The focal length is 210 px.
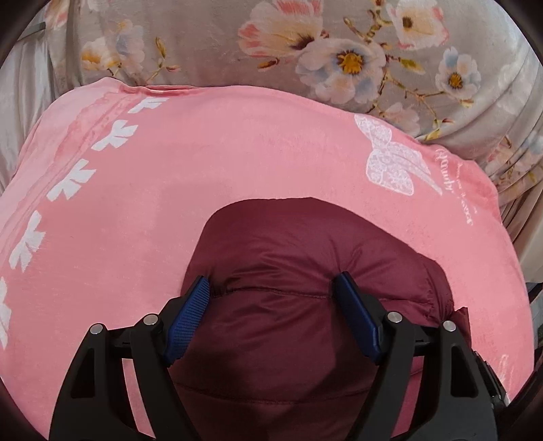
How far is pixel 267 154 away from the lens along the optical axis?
1.069 ft

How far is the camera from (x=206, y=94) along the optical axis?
1.407ft

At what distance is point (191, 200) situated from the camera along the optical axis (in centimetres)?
25.5

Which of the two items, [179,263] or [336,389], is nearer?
[336,389]

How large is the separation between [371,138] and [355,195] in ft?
0.728

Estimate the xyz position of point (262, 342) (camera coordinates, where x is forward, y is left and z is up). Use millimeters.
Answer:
(93, 5, -62)

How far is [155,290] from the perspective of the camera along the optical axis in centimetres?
17.4

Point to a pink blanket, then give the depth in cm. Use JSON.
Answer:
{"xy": [238, 163], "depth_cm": 30.8}

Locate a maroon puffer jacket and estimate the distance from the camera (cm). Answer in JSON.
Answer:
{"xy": [288, 271], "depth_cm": 10.9}

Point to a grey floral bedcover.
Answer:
(204, 44)

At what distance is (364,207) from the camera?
28.0 cm

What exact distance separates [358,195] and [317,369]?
0.858 feet

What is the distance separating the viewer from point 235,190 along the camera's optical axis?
0.275 metres

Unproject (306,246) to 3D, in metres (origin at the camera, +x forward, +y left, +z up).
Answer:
(0.115, -0.019, -0.015)

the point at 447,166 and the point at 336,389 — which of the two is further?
the point at 447,166

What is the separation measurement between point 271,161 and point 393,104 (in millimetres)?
406

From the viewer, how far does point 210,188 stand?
0.895 feet

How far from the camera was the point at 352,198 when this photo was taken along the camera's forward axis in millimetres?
290

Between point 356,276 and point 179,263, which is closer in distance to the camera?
point 356,276

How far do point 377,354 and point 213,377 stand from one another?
84 mm
